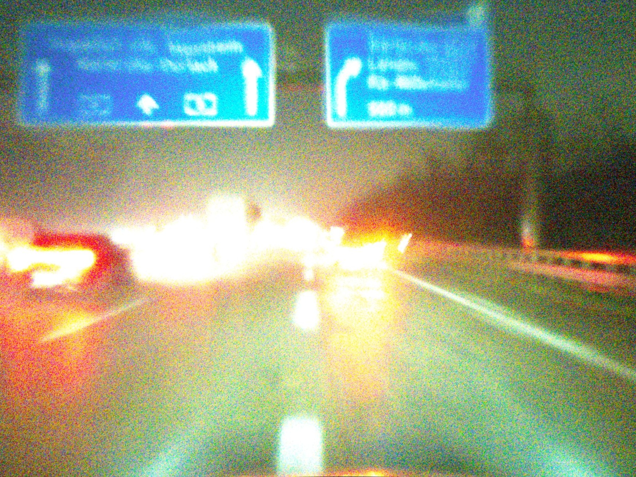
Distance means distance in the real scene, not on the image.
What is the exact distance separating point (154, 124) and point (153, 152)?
0.97 meters

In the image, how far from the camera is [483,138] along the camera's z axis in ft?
77.7

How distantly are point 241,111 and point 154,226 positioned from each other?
513cm

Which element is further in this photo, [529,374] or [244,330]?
[244,330]

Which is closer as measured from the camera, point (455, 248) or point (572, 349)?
point (572, 349)

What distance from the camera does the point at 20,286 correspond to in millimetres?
12586

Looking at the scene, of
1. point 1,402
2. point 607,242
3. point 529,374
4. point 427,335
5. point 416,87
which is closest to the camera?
point 1,402

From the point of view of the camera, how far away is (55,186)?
2366 centimetres

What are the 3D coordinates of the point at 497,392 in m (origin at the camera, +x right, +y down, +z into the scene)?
(1.83, 1.49, 6.48)

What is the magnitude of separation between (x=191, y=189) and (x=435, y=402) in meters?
18.9

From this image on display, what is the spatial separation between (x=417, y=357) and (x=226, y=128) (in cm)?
1680

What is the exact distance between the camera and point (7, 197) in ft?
76.5

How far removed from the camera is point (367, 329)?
1066 cm

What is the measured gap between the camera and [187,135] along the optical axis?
2351cm

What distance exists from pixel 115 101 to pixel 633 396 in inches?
831

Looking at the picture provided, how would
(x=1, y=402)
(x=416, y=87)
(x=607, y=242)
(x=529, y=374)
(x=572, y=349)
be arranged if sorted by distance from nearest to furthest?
(x=1, y=402)
(x=529, y=374)
(x=572, y=349)
(x=607, y=242)
(x=416, y=87)

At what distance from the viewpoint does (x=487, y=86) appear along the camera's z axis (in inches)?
928

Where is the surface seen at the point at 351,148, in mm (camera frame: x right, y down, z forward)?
(1257, -3180, 23717)

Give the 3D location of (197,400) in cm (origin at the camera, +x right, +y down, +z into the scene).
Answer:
(-113, 145, 609)

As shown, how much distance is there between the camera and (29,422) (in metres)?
5.35

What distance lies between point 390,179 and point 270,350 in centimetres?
1591

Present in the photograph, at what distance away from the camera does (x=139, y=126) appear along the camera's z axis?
23.5 metres

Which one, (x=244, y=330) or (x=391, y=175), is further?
(x=391, y=175)
